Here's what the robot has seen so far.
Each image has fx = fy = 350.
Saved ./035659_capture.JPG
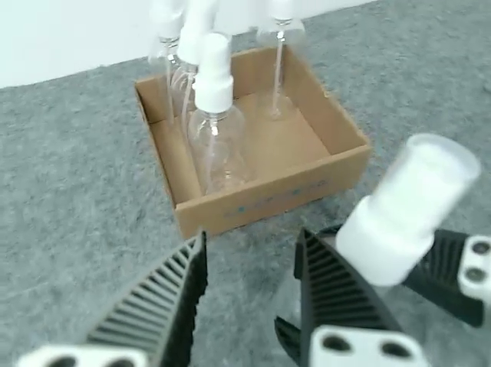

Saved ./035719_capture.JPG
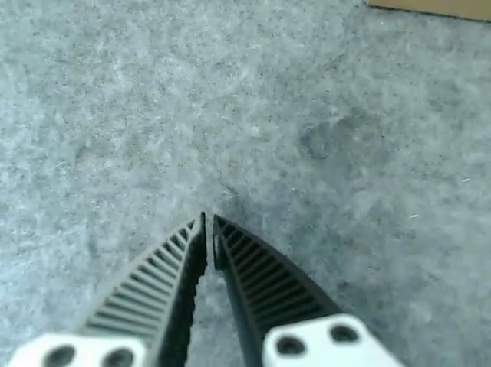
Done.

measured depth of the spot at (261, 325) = 3.2 inches
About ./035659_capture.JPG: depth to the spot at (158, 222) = 11.8 inches
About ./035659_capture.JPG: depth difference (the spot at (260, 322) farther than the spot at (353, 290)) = 6.1 inches
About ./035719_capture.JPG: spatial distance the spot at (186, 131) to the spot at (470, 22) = 6.8 inches
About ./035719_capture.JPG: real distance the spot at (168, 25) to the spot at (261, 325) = 7.0 inches
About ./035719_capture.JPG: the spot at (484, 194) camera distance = 6.7 inches
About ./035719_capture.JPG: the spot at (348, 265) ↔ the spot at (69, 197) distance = 5.3 inches
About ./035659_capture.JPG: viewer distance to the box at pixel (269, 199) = 10.4 inches
